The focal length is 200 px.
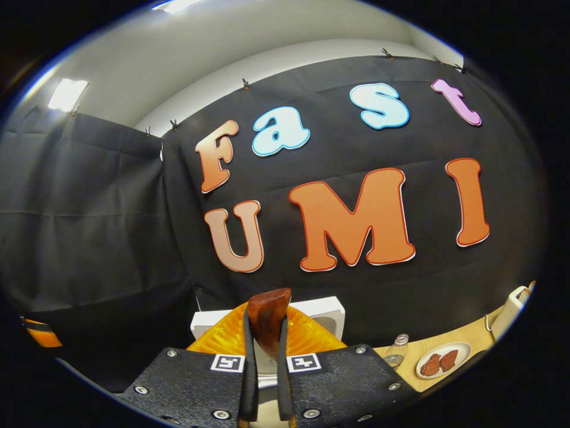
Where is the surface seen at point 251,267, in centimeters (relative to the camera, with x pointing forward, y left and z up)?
(68.8, 12.5, -23.3)

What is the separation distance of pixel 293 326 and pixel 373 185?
0.501m

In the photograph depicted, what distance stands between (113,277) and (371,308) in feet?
3.046

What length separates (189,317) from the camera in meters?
0.716

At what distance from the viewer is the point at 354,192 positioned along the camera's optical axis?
0.523m

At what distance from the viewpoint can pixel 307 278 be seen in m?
0.585

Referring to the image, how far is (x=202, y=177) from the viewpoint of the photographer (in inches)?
31.53

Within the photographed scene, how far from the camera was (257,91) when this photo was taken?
0.686 meters

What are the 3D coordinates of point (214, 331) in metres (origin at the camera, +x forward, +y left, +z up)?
(0.085, 0.039, -0.078)

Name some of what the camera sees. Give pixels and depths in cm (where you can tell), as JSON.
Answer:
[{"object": "cooker lid", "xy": [327, 309], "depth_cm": 22.5}, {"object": "spoon handle", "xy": [268, 311], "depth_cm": 10.3}, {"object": "plate", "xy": [440, 361]}]

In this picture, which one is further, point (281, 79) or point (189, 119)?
point (189, 119)

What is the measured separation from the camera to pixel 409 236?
455 millimetres

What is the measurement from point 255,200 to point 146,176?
645 mm

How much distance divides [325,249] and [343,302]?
0.210 metres

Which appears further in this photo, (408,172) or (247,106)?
(247,106)

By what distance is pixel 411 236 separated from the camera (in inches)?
17.86

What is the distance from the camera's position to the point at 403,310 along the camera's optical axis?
44.0 cm

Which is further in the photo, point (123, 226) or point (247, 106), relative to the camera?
point (247, 106)
